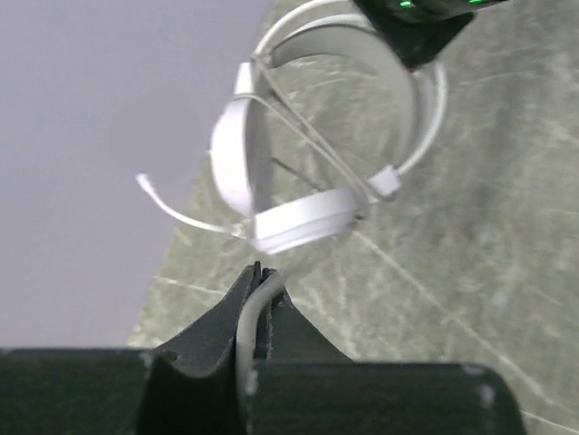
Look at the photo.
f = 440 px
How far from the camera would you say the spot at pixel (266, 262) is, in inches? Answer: Maybe 25.3 inches.
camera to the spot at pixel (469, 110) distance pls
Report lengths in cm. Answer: Depth: 54.8 centimetres.
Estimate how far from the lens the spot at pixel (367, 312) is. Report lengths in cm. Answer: The camera is 53.5 centimetres from the spot at pixel (367, 312).
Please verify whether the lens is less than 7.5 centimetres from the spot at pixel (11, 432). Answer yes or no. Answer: Yes.
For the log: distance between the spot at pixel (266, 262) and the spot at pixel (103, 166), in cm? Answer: Roughly 28.4 centimetres in a straight line.
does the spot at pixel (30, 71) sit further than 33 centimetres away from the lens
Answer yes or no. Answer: Yes.
